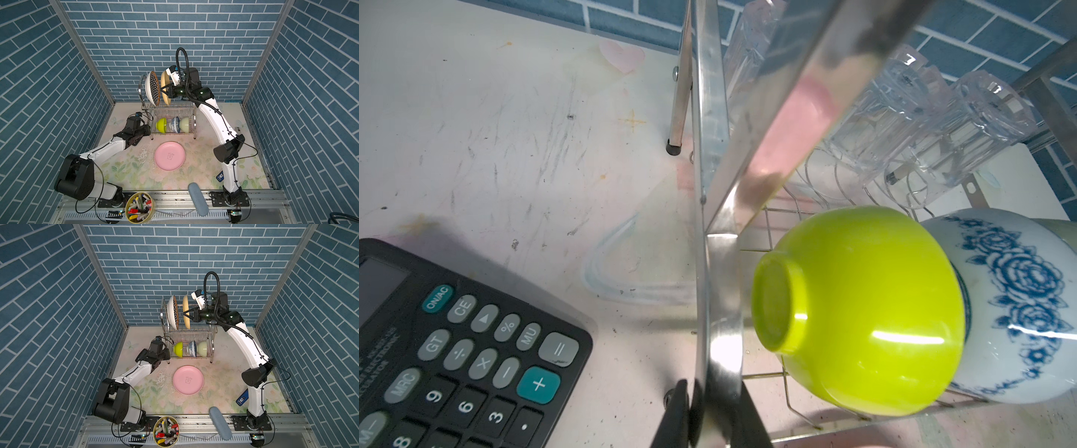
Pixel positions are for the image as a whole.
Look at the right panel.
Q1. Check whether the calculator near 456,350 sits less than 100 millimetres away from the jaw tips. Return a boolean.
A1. False

